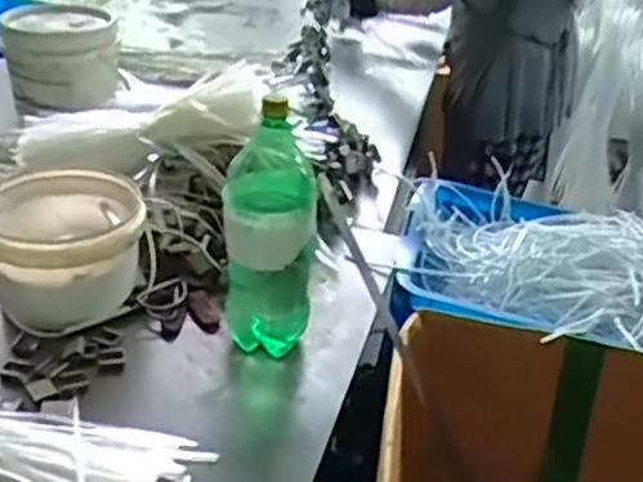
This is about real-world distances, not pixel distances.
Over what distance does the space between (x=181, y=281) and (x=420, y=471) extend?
1.461ft

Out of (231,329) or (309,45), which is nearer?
(231,329)

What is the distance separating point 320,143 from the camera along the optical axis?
1477mm

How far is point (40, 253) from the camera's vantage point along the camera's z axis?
1.056 metres

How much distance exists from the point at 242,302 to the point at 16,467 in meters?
0.343

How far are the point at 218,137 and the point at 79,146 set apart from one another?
0.778 ft

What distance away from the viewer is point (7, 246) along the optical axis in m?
1.064

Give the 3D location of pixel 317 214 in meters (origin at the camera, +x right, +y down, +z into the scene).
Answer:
(-0.005, -0.033, 1.050)

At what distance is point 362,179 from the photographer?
1.597 meters

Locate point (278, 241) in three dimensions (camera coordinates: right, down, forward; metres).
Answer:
(-0.050, 0.001, 0.992)

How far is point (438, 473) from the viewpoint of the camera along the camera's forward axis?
48.57 inches

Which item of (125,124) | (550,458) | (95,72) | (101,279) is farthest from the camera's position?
(95,72)

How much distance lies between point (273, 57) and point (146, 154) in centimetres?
98.9

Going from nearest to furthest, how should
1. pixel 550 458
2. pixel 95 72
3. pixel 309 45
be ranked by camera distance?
pixel 550 458, pixel 95 72, pixel 309 45

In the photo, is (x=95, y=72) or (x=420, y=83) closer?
(x=95, y=72)

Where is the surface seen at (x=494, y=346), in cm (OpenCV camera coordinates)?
(23.0, 14.0, 113.1)

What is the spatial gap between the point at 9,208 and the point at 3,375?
0.264m

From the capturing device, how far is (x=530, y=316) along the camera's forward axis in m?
1.277

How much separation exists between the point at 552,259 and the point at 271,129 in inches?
24.11

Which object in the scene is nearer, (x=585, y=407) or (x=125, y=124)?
(x=585, y=407)

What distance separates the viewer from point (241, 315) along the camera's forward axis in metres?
1.092

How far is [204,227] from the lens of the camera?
1.284m

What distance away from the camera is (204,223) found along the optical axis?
4.219 ft
